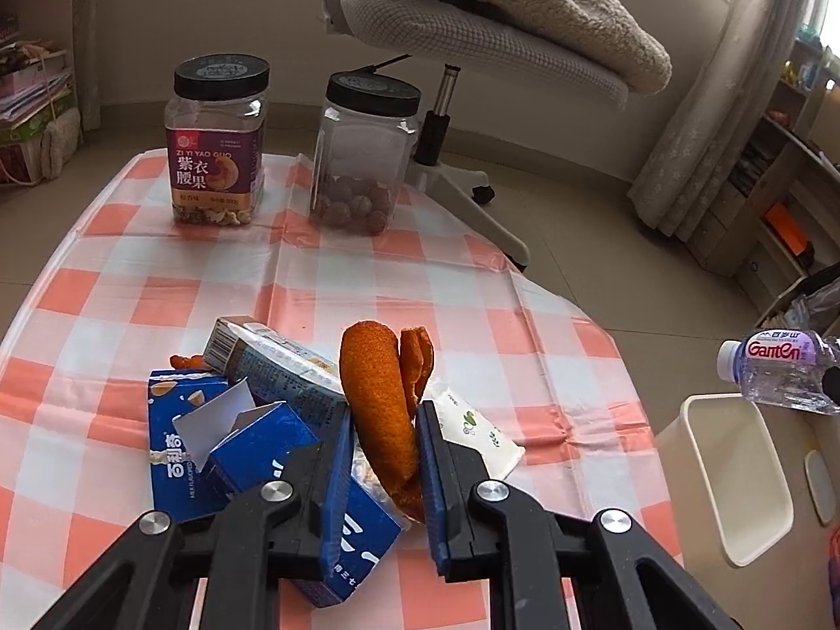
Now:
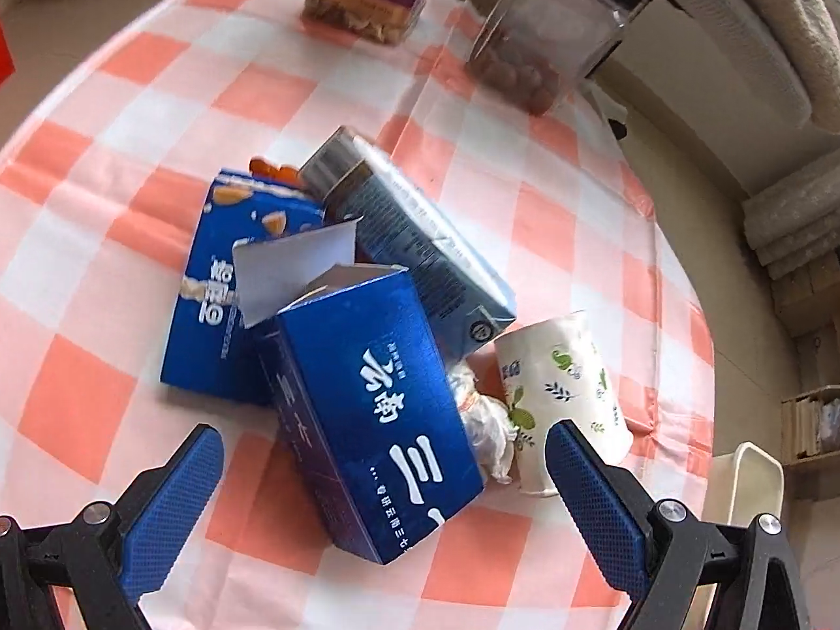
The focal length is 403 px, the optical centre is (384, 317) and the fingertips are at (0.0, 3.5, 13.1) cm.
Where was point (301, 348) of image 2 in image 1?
[231, 470]
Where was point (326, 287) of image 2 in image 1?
[237, 429]
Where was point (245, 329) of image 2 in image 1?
[199, 473]
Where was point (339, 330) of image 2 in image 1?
[253, 452]
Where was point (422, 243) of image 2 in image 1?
[293, 380]
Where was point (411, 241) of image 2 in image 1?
[286, 382]
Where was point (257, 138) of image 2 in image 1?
[171, 338]
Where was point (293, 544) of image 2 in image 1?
[286, 615]
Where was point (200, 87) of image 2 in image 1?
[118, 308]
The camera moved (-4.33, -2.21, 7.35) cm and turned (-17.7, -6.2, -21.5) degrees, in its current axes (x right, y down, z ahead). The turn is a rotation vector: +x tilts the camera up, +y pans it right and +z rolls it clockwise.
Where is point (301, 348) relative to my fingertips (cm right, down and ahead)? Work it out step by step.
Same point in image 1: (231, 470)
Lens distortion: too large to triangulate
Depth ≈ 13.6 cm
Right of the camera = (x − centre x) × depth / focal length = (301 − 384) × 13.6 / 403 = -2.8 cm
Down from the camera = (y − centre y) × depth / focal length = (348 − 317) × 13.6 / 403 = 1.0 cm
Offset = (right, down, depth) − fingertips = (-2.8, 1.0, 13.6) − (0.0, 3.5, 13.1) = (-2.8, -2.5, 0.5) cm
Between the fingers? no
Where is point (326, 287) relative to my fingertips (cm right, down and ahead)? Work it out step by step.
Same point in image 1: (237, 429)
Lens distortion: too large to triangulate
Depth ≈ 15.0 cm
Right of the camera = (x − centre x) × depth / focal length = (326 − 384) × 15.0 / 403 = -2.2 cm
Down from the camera = (y − centre y) × depth / focal length = (287 − 317) × 15.0 / 403 = -1.1 cm
Offset = (right, down, depth) − fingertips = (-2.2, -1.1, 15.0) − (0.0, 3.5, 13.1) = (-2.2, -4.6, 1.9) cm
Between the fingers? no
